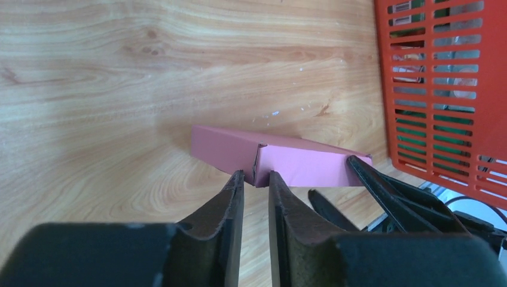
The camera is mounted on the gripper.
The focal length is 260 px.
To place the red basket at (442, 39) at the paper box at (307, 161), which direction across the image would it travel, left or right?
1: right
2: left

2

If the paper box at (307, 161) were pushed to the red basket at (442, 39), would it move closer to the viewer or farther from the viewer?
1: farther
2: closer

1

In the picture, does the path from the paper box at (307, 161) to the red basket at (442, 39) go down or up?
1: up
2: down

1

